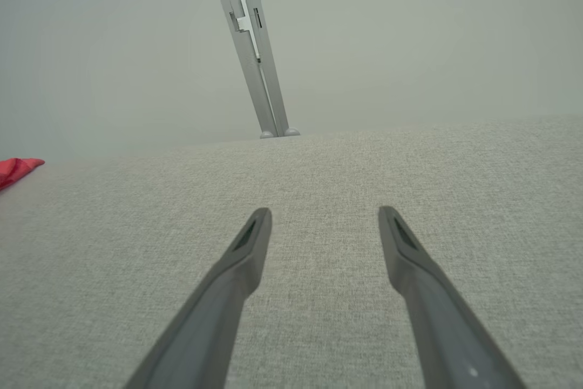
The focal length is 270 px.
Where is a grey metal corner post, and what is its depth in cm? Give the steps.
Location: (258, 65)
Edge pixels: (243, 72), (274, 63)
Size in the image = √((274 − 243)² + (72 − 63)²) = 32 px
True size ≈ 7.5 cm
Distance from the camera = focal length × true size ÷ size in the image = 270 × 7.5 ÷ 32 = 63.3 cm
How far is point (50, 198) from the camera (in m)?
0.307
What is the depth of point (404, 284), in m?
0.082
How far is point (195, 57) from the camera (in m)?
0.586
